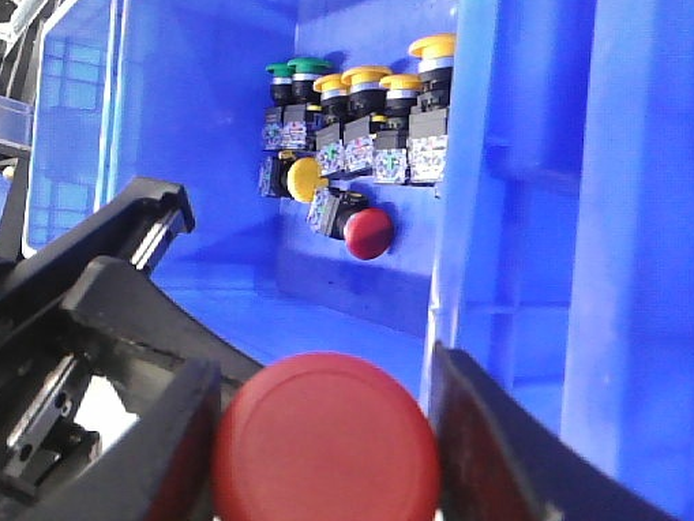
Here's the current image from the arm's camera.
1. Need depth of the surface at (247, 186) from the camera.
Approximately 24 in.
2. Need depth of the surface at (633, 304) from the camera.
Approximately 6 in.
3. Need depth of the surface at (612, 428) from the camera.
Approximately 6 in.
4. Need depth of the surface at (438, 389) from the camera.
Approximately 4 in.
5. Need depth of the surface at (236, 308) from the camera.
Approximately 22 in.
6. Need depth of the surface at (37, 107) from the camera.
Approximately 33 in.
